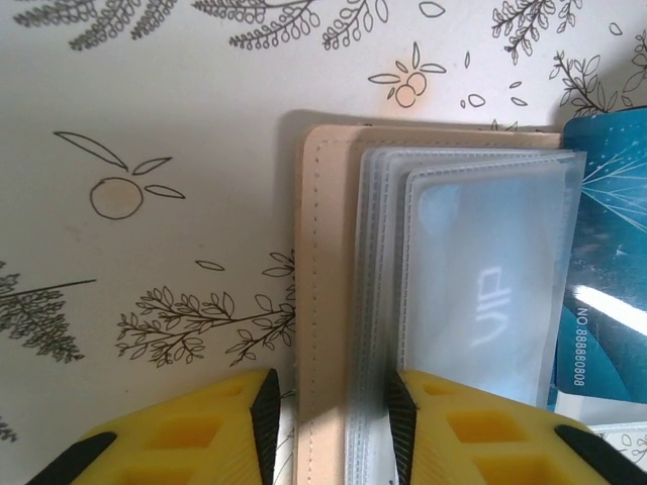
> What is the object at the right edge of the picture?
A blue card
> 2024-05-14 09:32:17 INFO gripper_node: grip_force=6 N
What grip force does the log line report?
The log line reports a grip force of 6 N.
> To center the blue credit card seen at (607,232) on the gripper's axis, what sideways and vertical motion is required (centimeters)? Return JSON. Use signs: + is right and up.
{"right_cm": 7.5, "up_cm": 2.8}
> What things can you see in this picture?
Card holder, blue card, patterned surface, yellow gripper fingers
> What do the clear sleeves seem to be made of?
Transparent plastic
